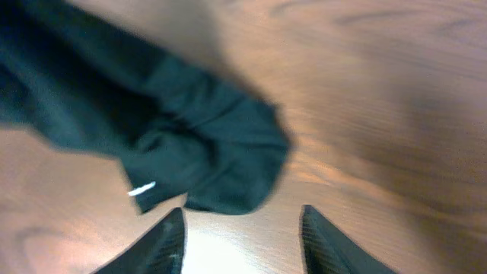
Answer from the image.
Q1. To get my fingers lined up with the black fabric seen at x=154, y=132, which way and how far do I move sideways, in centimeters? Tell me briefly.
A1. Just about 12.1 cm to the left.

Q2. Along the gripper's pointing direction, would the black fabric seen at x=154, y=132 lie beyond a 60 cm advance? Write 1 for yes and 0 for no.
A2. 0

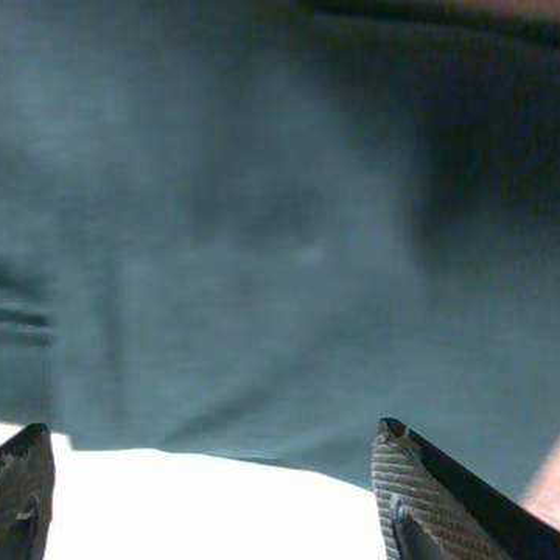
Q3. To get my fingers lined up with the dark cloth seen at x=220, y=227, which way and how far do I move sideways, in centimeters? Tell me briefly.
A3. Just about 0.3 cm to the right.

Q4. Along the gripper's pointing direction, would the dark cloth lie beyond a 6 cm advance? Write 1 for yes and 0 for no.
A4. 1

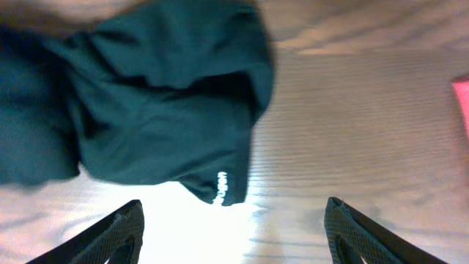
Q5. To get my fingers lined up with the logo, which way and how far do I move sideways, in centimeters? Tell me briefly.
A5. Just about 1.7 cm to the left.

Q6. Along the gripper's pointing direction, would the logo lie beyond a 20 cm advance? Write 1 for yes and 0 for no.
A6. 0

